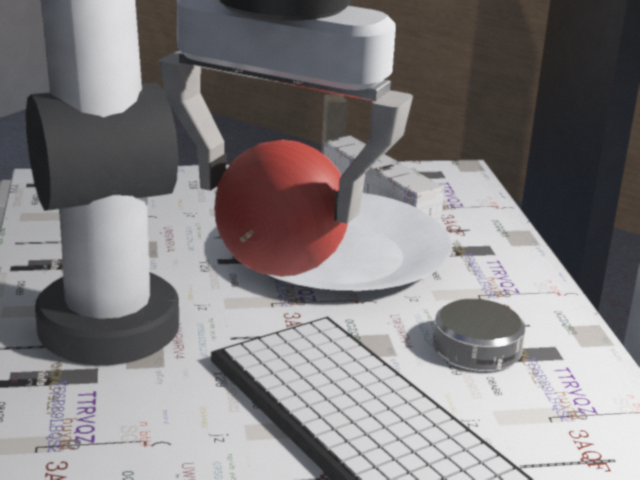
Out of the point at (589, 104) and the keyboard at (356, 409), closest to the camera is the keyboard at (356, 409).
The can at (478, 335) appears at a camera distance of 3.3 ft.
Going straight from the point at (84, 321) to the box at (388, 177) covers 1.5 ft.
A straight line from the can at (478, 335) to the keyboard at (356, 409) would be 0.5 ft long.
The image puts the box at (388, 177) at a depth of 4.3 ft.
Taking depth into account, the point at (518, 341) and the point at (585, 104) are 5.1 ft apart.
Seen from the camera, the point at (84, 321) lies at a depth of 3.3 ft.
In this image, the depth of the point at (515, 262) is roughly 4.0 ft.
